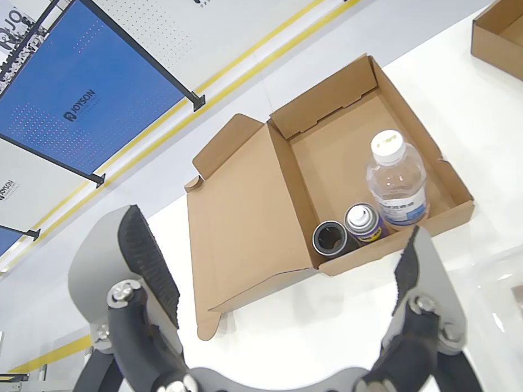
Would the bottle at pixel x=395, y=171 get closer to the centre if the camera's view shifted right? yes
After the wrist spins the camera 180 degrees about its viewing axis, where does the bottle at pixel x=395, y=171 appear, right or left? left
